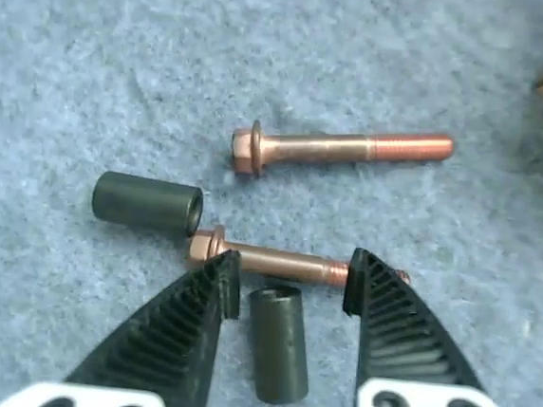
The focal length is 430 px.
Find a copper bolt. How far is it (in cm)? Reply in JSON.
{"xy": [255, 150], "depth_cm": 14.1}
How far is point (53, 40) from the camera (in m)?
0.166
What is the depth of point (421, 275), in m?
0.149
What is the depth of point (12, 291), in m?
0.163
